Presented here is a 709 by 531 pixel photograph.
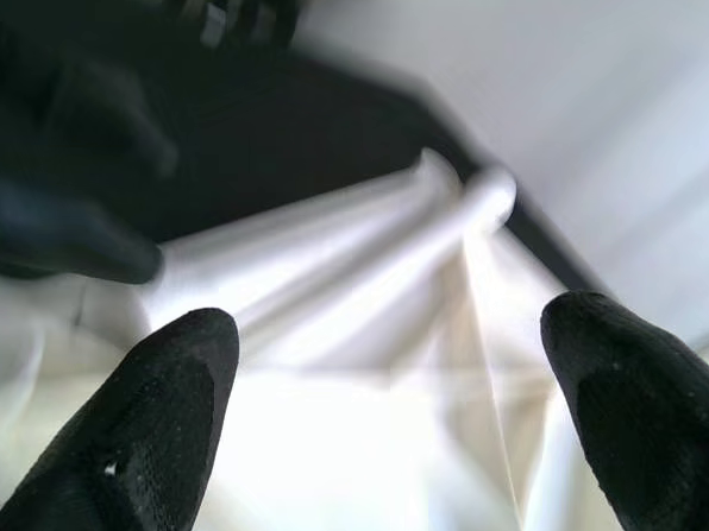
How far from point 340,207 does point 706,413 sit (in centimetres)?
35.6

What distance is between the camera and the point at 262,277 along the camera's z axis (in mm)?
294

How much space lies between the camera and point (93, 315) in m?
0.216

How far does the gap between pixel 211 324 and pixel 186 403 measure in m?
0.019

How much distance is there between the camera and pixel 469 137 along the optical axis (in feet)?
2.752

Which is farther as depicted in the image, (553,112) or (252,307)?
(553,112)

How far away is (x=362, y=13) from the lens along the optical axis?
2.778 feet

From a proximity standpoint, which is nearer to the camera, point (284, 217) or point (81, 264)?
point (81, 264)

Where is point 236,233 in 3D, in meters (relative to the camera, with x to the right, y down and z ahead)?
(-0.075, -0.020, 0.309)

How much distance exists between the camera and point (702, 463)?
0.059 metres

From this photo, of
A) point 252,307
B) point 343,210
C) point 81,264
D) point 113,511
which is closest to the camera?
point 113,511

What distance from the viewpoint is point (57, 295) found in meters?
0.212

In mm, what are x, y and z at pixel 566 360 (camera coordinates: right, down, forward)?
(40, 18, 90)

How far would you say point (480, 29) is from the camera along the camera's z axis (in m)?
0.815

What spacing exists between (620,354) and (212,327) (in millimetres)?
69

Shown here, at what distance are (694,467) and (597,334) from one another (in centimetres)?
2.5

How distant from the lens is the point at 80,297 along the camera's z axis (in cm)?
21.7

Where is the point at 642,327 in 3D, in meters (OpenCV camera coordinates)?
(0.046, 0.010, 0.078)

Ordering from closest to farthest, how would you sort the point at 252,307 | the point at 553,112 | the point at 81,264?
1. the point at 81,264
2. the point at 252,307
3. the point at 553,112

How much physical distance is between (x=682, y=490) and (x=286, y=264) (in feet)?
0.879

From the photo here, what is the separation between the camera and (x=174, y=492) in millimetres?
70

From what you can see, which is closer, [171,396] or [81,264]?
[171,396]
